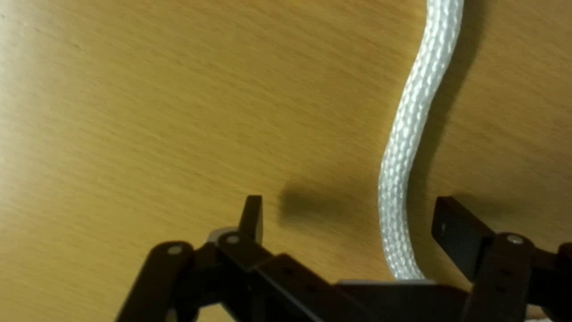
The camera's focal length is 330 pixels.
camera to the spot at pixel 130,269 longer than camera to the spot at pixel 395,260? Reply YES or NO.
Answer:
YES
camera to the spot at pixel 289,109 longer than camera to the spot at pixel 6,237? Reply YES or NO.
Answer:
NO
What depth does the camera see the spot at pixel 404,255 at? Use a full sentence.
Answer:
From the viewpoint of this photo, the spot at pixel 404,255 is 0.16 metres away.
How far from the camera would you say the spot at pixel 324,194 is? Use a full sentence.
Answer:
The spot at pixel 324,194 is at a depth of 0.16 metres.
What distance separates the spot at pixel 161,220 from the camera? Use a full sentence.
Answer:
In this image, the depth of the spot at pixel 161,220 is roughly 0.17 metres.
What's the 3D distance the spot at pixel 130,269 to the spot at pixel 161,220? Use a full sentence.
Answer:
As the crow flies, the spot at pixel 130,269 to the spot at pixel 161,220 is 0.04 metres.
